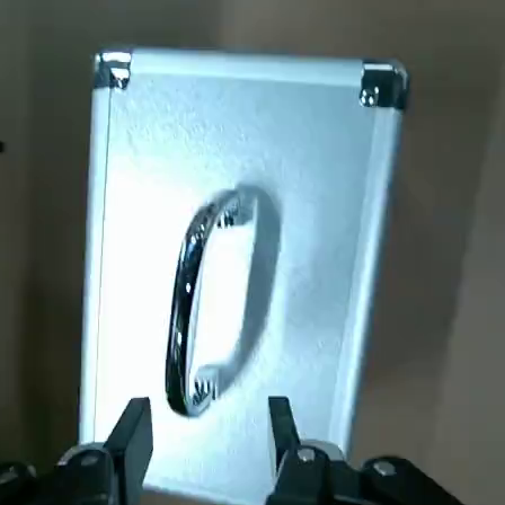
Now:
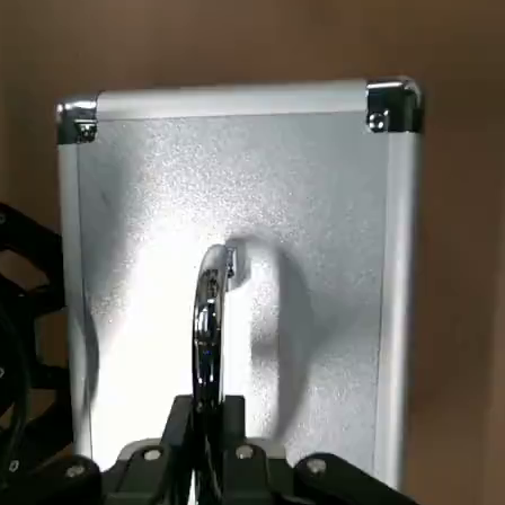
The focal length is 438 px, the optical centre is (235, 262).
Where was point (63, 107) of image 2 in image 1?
[101, 57]
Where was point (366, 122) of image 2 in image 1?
[359, 97]
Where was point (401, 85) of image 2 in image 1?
[392, 68]
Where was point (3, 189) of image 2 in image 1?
[22, 134]
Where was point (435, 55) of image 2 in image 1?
[432, 50]
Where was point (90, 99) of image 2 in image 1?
[125, 52]
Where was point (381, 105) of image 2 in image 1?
[373, 83]
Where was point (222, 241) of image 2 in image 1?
[228, 186]
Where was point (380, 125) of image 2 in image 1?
[370, 101]
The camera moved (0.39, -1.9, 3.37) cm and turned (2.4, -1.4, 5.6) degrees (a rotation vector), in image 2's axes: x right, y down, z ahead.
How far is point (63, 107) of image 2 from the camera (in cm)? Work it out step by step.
In image 1: (101, 57)
Lens distortion: small
Corrected for the turn = (101, 57) rotated by (-2.4, 1.4, -5.6) degrees = (97, 93)
Shift in x = 97 − 63 = 34 px
Pixels from centre = 97 − 235 = -138 px
Depth = (focal length × move right − pixels from centre × move ahead) / shift = (438 × 0.39 − (-138) × 3.37) / 34 = (170.82 − (-465.06)) / 34 = 635.88 / 34 = 18.7 cm
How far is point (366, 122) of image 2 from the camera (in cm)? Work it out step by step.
In image 1: (359, 97)
Lens distortion: small
Corrected for the turn = (359, 97) rotated by (-2.4, 1.4, -5.6) degrees = (353, 105)
Shift in y = 105 − 122 = -17 px
Pixels from centre = 105 − 262 = -157 px
Depth = (focal length × move down − pixels from centre × move ahead) / shift = (438 × (-1.9) − (-157) × 3.37) / (-17) = (-832.2 − (-529.09)) / (-17) = -303.11 / (-17) = 17.8 cm
